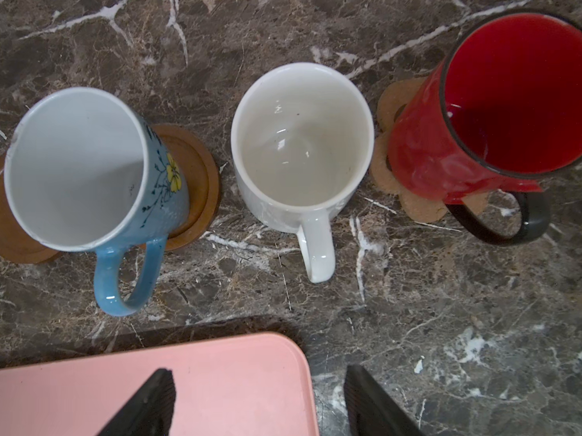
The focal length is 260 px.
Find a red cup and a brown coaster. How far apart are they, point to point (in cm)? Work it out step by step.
Red cup: at (508, 112), depth ≈ 18.9 cm
Brown coaster: at (191, 155), depth ≈ 24.0 cm
Difference across the image ≈ 24.2 cm
Depth difference = 24.0 - 18.9 = 5.1 cm
Distance = √(difference across the image² + depth difference²) = √(24.2² + 5.1²) = 24.7 cm
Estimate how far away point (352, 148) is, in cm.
16.7
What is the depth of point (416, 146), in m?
0.176
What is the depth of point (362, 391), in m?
0.079
